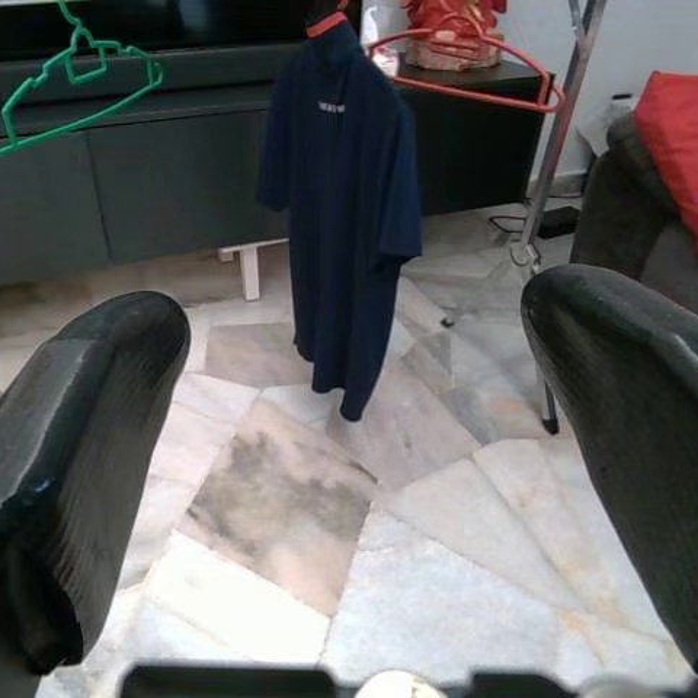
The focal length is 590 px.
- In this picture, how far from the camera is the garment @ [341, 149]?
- 35.2 inches
